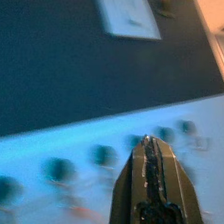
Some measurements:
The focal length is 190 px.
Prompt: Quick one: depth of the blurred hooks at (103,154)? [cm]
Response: 20.4cm.

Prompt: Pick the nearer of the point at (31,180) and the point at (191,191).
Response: The point at (191,191).

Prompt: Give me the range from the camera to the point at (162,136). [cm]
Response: 25.4cm.

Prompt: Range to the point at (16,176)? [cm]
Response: 16.4cm.

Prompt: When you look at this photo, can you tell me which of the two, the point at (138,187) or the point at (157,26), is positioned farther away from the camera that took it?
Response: The point at (157,26).

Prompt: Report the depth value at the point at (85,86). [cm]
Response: 24.1cm.

